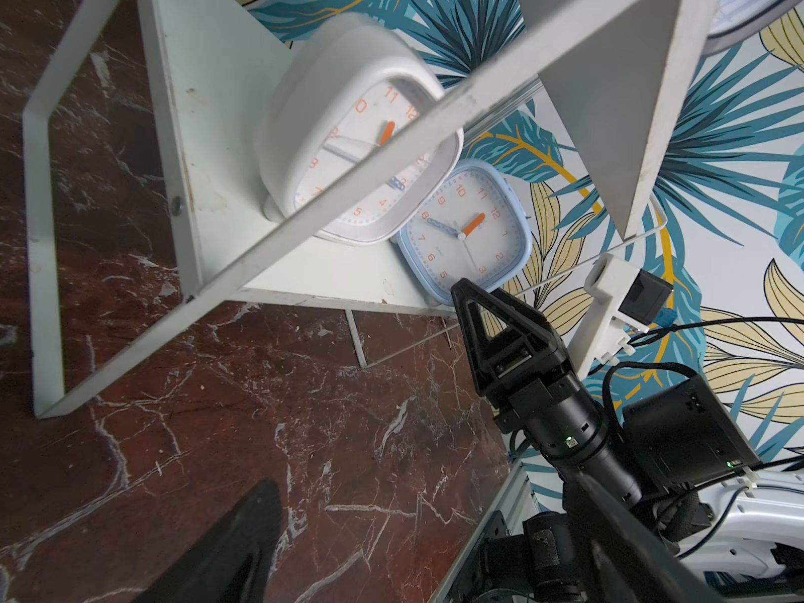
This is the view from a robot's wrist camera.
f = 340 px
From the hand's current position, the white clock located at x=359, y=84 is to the left.
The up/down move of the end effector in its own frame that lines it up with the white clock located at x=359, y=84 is 9.9 centimeters up.
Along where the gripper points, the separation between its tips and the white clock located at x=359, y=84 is 8.7 centimeters.
